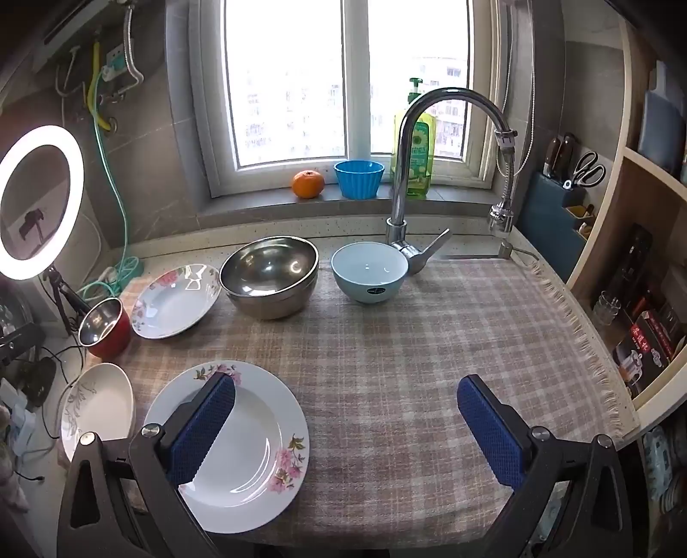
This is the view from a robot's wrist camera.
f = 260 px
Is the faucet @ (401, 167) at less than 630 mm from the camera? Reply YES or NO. YES
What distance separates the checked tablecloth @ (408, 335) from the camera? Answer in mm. 359 mm
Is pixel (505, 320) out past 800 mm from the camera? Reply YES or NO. NO
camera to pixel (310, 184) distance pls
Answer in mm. 543 mm
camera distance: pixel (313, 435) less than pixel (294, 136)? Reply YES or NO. YES
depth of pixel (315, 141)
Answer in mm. 595 mm
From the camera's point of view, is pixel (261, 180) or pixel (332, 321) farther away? pixel (261, 180)
